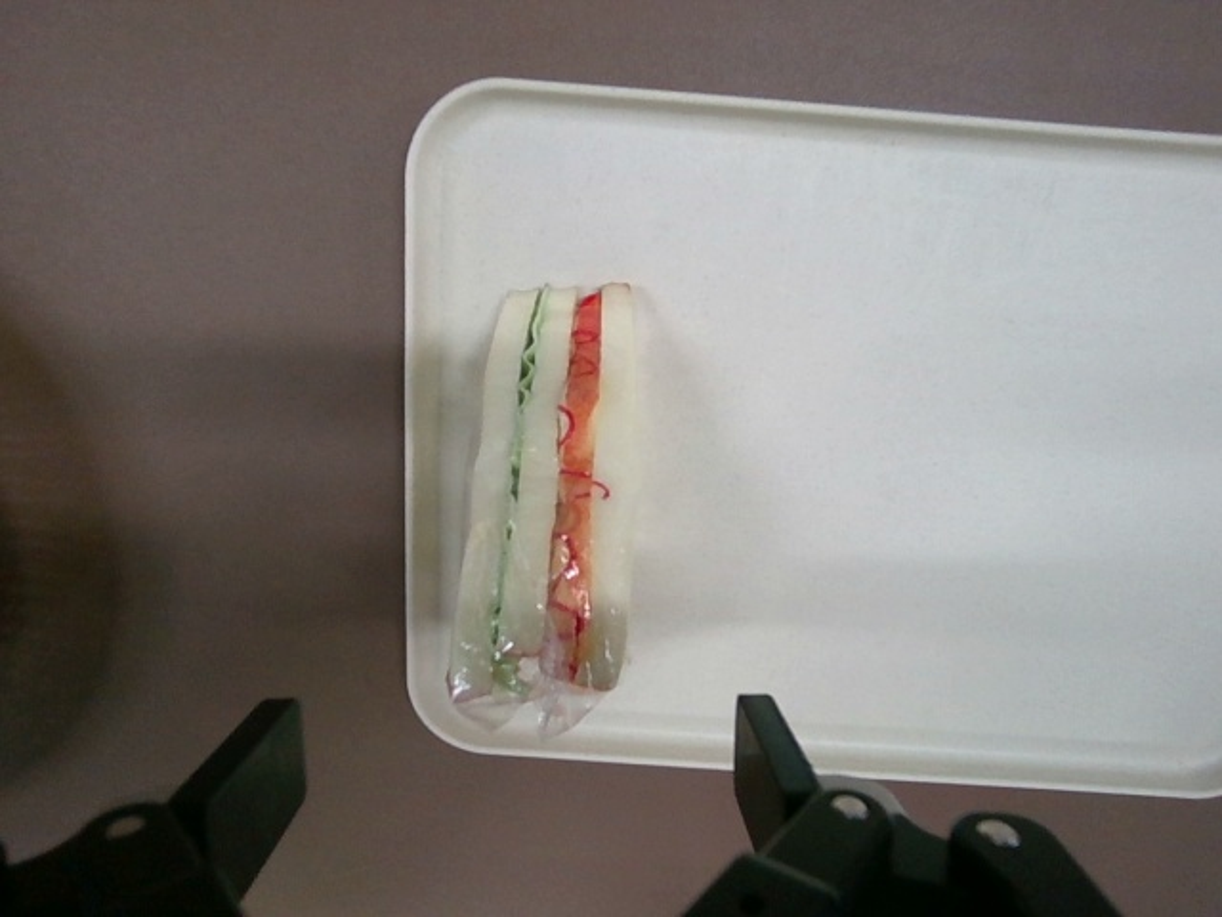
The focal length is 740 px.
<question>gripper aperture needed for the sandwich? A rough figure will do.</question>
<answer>52 mm</answer>
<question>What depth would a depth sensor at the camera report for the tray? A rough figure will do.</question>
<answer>292 mm</answer>
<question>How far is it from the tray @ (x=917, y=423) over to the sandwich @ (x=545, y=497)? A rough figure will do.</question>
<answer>155 mm</answer>
